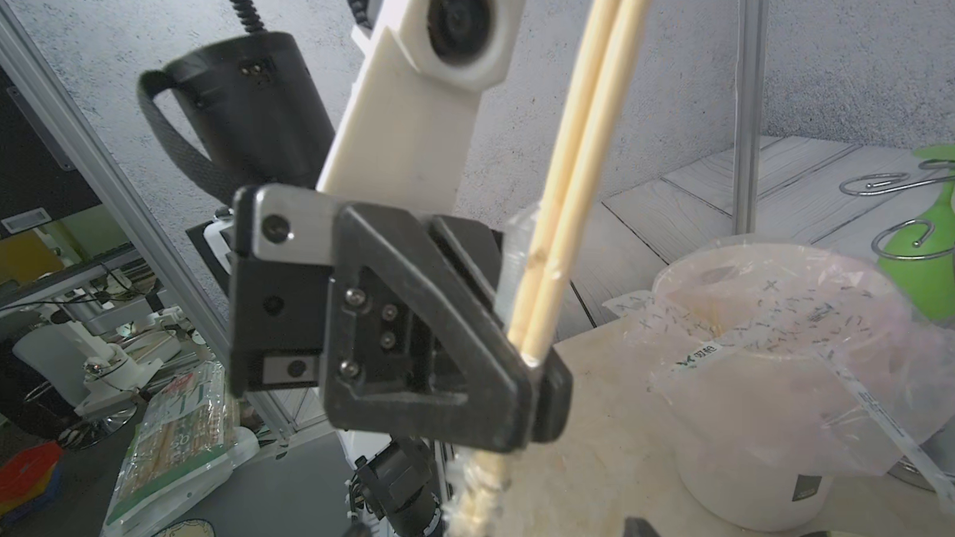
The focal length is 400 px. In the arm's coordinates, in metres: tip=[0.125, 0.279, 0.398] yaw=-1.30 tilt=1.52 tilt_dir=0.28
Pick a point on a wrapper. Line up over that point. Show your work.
Wrapper: at (475, 514)
Spot straight below the gripper: (503, 529)
Offset right in the picture ~ -0.006 m
Offset up in the picture ~ 0.001 m
Picture right, in the arm's axes = (cos(yaw), sin(yaw)) = (cos(-1.30), sin(-1.30)) = (0.267, -0.964)
Picture up, in the arm's axes = (-sin(yaw), cos(yaw)) = (0.964, 0.267)
Move = offset right * picture right + offset up * picture up = -0.006 * (0.267, -0.964) + 0.001 * (0.964, 0.267) = (-0.001, 0.006) m
Goal = tip + move = (0.125, 0.279) + (-0.001, 0.006) = (0.124, 0.285) m
Distance to move = sqrt((-0.001)**2 + 0.006**2) = 0.006 m
Lined up to begin with (within 0.02 m)? 0.006 < 0.02, so yes
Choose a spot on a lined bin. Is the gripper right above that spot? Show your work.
Lined bin: at (738, 496)
Spot straight below the gripper: (503, 529)
Offset right in the picture ~ 0.173 m
Offset up in the picture ~ 0.211 m
Picture right, in the arm's axes = (cos(yaw), sin(yaw)) = (cos(-1.30), sin(-1.30)) = (0.267, -0.964)
Picture up, in the arm's axes = (-sin(yaw), cos(yaw)) = (0.964, 0.267)
Move = offset right * picture right + offset up * picture up = 0.173 * (0.267, -0.964) + 0.211 * (0.964, 0.267) = (0.250, -0.110) m
Goal = tip + move = (0.125, 0.279) + (0.250, -0.110) = (0.375, 0.169) m
Distance to move = sqrt(0.250**2 + (-0.110)**2) = 0.273 m
Lined up (within 0.02 m)? 0.273 >= 0.02, so no
